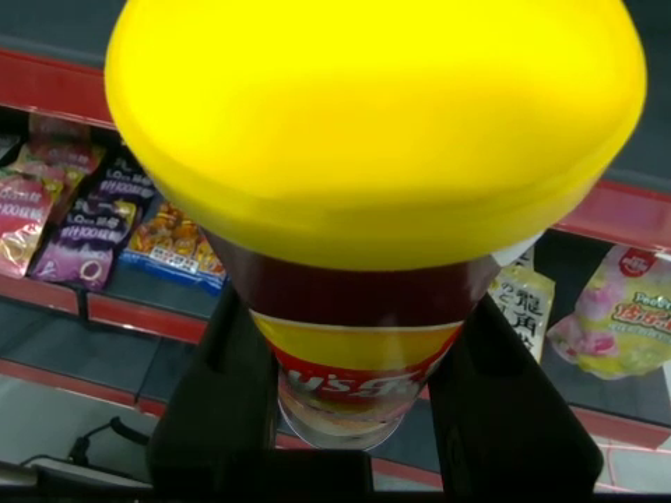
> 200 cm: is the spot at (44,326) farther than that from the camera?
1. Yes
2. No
2
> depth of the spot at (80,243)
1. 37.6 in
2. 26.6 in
2
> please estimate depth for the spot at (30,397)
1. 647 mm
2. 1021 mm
2
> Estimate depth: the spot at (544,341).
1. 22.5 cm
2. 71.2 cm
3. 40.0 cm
2
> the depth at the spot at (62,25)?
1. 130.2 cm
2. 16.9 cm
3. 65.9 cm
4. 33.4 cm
4
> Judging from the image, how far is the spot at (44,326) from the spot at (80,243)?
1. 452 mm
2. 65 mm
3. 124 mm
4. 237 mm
1
